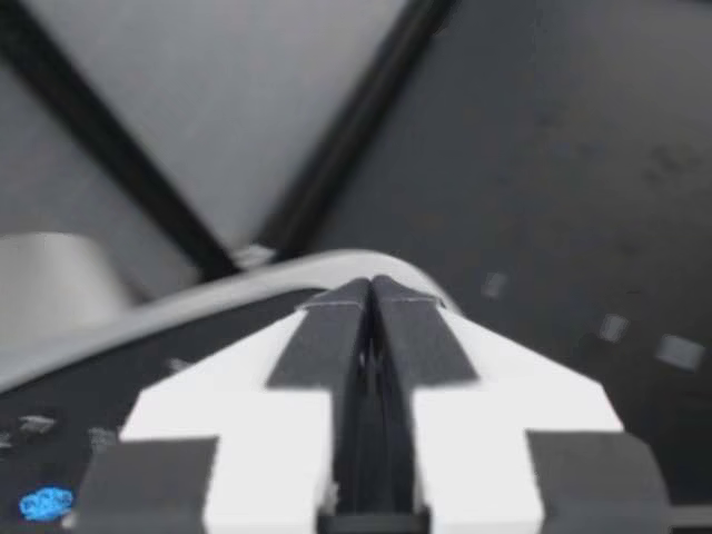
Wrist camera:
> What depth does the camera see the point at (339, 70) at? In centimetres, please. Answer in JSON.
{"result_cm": 55.2}
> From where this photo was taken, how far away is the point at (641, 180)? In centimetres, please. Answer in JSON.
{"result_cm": 51.8}
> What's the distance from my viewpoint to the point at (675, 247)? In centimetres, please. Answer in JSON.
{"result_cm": 49.2}
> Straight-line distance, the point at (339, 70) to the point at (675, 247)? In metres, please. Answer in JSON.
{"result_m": 0.280}
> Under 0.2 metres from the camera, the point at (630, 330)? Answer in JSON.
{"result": false}
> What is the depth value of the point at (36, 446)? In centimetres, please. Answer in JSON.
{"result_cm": 18.6}
